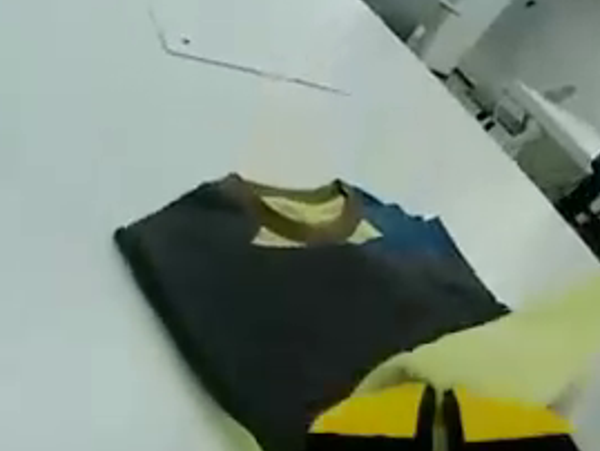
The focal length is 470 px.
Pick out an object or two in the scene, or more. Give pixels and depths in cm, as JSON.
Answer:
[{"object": "garment", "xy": [302, 313], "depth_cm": 30.5}]

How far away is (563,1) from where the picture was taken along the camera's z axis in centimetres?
409.4

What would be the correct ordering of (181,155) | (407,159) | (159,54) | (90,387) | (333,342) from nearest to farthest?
1. (90,387)
2. (333,342)
3. (181,155)
4. (159,54)
5. (407,159)

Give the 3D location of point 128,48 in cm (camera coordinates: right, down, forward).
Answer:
(-17.5, -16.1, 41.2)

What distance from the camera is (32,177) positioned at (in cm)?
26.2

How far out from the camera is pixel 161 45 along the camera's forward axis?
44.8 centimetres

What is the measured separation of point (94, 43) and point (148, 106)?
0.09 meters

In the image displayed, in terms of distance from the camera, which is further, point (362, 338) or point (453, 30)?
point (453, 30)

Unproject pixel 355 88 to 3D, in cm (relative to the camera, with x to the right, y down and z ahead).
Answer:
(7.7, -20.1, 66.7)

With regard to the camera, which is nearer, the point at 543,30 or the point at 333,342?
the point at 333,342

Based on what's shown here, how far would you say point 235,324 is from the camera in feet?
0.89

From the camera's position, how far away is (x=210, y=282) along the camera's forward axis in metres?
0.28

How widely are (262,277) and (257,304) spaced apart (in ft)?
0.08

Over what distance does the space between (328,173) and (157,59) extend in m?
0.21

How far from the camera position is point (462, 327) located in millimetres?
382

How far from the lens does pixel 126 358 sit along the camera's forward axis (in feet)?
0.74

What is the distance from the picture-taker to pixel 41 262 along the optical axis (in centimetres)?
23.2

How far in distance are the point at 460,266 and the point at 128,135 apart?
332 mm
